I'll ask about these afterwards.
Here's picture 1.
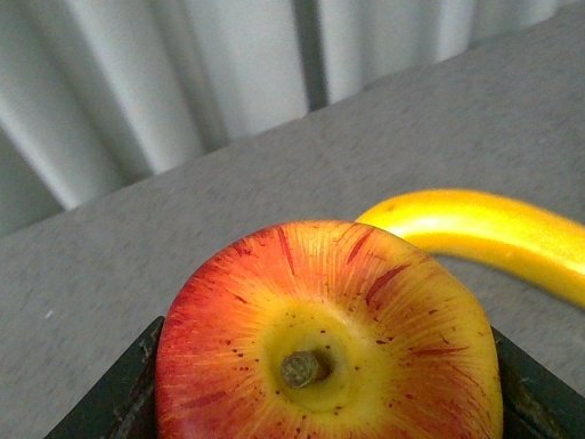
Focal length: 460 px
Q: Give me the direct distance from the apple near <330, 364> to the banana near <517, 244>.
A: Approximately 8.9 inches
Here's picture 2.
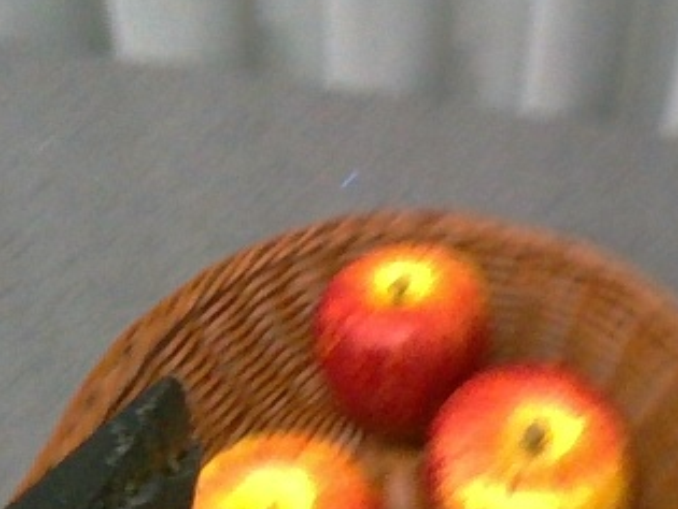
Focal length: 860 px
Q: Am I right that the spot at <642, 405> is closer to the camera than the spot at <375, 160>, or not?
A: Yes
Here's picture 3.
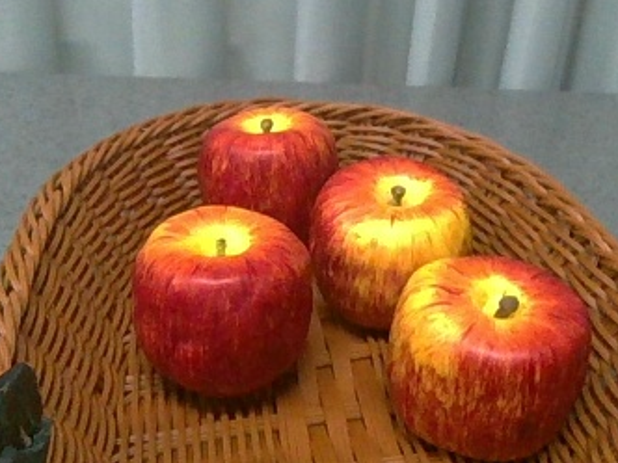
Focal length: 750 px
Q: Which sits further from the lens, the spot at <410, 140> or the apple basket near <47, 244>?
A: The spot at <410, 140>
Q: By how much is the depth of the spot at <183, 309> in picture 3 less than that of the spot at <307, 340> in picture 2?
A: 5.1 inches
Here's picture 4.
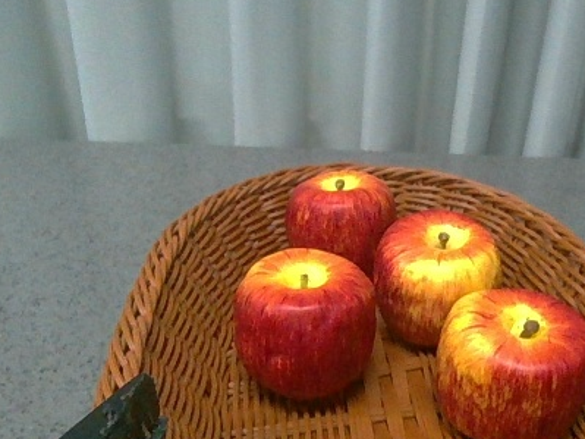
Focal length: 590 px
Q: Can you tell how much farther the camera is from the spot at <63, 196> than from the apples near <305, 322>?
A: Approximately 11.8 inches
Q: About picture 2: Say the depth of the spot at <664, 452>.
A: Approximately 12.1 inches
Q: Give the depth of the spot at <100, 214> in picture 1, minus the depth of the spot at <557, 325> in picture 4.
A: 5.6 inches
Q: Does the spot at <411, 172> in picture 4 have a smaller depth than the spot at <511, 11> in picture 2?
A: Yes
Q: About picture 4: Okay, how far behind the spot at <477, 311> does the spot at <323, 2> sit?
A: Approximately 14.9 inches
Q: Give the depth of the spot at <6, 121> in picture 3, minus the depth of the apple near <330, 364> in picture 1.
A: 18.5 inches
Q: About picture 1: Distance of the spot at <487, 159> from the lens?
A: Approximately 14.1 inches
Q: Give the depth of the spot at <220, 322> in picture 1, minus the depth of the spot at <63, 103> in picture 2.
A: -21.2 inches
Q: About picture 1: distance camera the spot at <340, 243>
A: Approximately 3.4 inches
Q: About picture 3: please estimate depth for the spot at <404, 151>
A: Approximately 16.1 inches
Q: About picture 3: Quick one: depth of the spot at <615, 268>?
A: Approximately 11.5 inches
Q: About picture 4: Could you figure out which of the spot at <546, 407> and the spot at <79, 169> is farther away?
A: The spot at <79, 169>
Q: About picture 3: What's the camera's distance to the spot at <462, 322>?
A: Approximately 9.8 inches
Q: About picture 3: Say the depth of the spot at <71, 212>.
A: Approximately 12.9 inches
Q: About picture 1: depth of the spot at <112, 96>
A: Approximately 14.1 inches
